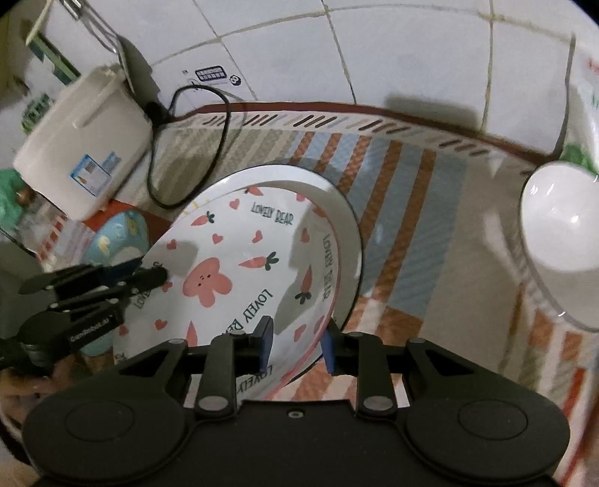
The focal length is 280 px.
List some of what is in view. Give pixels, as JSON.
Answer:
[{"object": "white bowl", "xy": [561, 232]}]

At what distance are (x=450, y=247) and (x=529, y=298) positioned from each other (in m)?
0.079

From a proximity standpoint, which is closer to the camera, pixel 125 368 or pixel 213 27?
pixel 125 368

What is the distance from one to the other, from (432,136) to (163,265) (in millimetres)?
294

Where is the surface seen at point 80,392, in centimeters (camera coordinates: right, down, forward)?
(-5.4, 3.4, 4.9)

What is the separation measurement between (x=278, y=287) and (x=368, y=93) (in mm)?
242

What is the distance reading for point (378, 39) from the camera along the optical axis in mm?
196

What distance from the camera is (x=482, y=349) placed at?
157mm

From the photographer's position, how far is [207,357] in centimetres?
7.8

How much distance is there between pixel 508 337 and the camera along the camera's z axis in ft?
0.497

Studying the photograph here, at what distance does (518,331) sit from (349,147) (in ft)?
0.763

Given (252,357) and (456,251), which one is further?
(456,251)

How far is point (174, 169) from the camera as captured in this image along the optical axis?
1.234 ft

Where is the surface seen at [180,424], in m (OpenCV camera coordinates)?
(-0.024, 0.034, 0.047)

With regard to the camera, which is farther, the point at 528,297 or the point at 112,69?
the point at 112,69

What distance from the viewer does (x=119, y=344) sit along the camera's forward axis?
182 mm

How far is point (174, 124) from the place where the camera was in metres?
0.453

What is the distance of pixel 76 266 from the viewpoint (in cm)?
22.0
